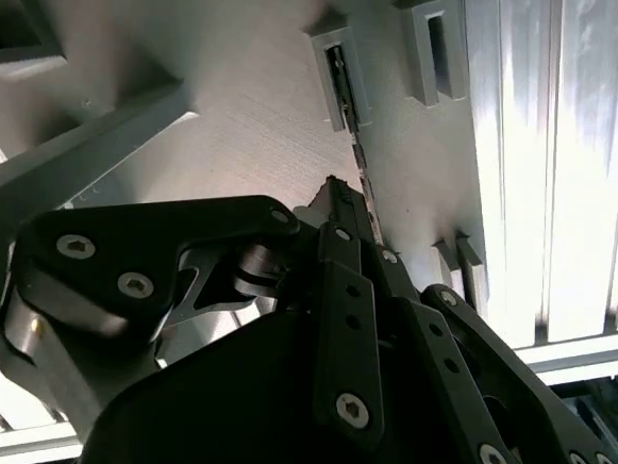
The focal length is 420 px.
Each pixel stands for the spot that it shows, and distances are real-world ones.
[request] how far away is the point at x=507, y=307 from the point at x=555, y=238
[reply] 4.7 cm
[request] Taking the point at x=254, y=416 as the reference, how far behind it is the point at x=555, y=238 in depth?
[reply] 15.0 cm
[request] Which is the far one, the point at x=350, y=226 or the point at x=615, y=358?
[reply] The point at x=615, y=358
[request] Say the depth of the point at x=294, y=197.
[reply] 19.9 cm
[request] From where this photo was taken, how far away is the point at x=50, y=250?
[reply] 7.3 cm
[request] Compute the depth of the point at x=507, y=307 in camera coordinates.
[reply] 23.7 cm
